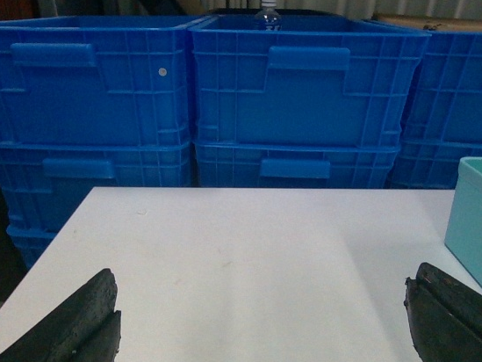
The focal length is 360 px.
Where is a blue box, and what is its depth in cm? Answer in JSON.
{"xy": [480, 221], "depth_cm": 34.5}
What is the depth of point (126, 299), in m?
0.339
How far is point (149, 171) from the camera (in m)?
0.531
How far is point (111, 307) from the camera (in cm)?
9.8
